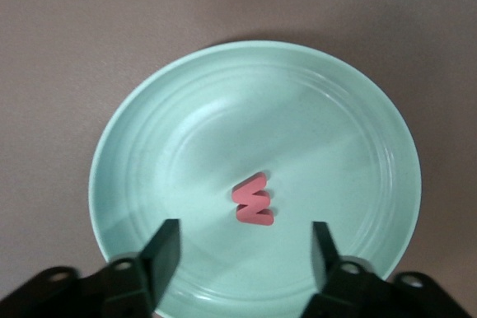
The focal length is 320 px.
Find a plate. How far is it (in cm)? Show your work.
Location: (235, 111)
Edge pixels: (90, 179), (419, 179)
Apparent span = 419 - 90 = 329 px
True span ≈ 19.2 cm
Distance from the camera = focal length · true span / apparent span = 320 · 19.2 / 329 = 18.7 cm
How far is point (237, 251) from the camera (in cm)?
22.5
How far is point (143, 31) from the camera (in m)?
0.187
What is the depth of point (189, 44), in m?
0.191
